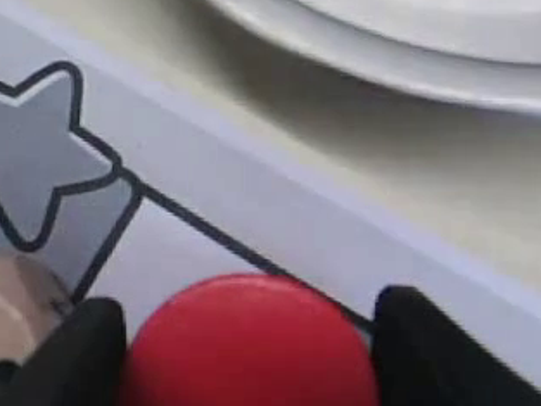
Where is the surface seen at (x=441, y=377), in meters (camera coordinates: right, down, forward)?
(0.018, 0.018, 0.091)

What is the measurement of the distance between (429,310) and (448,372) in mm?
18

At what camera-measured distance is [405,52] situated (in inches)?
4.90

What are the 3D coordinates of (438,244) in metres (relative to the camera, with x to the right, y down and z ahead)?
(0.031, 0.008, 0.163)

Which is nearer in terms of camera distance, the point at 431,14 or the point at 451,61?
the point at 451,61

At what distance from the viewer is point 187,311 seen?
0.11 metres

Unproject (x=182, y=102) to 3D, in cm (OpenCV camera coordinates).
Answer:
(-1.8, -2.0, 16.8)

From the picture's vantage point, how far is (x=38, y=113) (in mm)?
169

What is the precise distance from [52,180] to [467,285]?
0.08 m

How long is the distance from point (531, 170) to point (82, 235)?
8.7 centimetres

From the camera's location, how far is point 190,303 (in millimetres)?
110

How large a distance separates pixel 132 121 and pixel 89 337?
7.4 cm

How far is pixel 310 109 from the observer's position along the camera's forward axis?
16.8 cm

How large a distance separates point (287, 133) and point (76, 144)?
4.2 cm

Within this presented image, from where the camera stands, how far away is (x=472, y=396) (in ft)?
0.29

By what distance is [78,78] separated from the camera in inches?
6.68

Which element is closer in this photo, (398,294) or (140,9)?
(398,294)

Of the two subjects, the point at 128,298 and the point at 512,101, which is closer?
the point at 512,101

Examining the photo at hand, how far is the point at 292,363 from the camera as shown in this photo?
0.11 metres

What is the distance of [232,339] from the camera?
0.356 feet
